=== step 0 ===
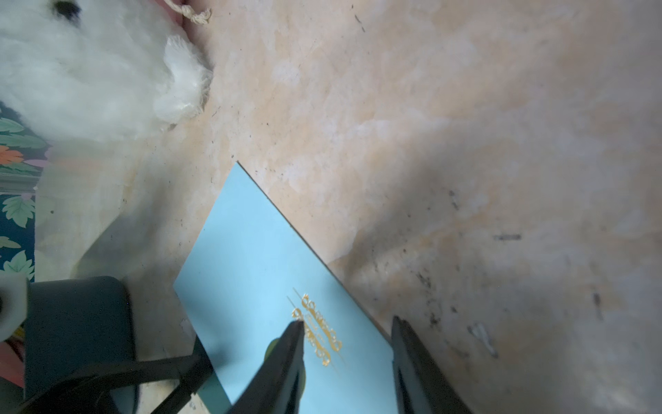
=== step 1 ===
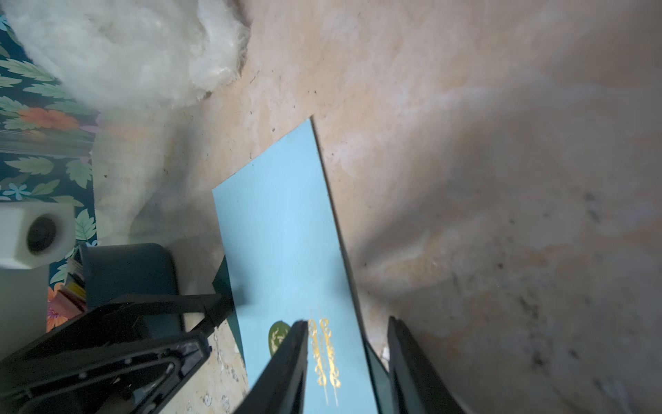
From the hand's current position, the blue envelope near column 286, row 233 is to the left.
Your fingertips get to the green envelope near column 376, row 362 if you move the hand 1.6 cm to the right, 1.8 cm down and 0.1 cm forward.
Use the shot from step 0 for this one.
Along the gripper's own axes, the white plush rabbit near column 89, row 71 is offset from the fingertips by 16.0 cm to the left, 9.1 cm up and 10.2 cm forward.
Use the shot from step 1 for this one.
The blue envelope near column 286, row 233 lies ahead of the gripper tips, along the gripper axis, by 5.3 cm.
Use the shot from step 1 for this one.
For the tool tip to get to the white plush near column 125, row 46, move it 12.7 cm to the left, 10.3 cm up and 9.5 cm forward.
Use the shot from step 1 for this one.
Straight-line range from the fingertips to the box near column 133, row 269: 23.0 cm.
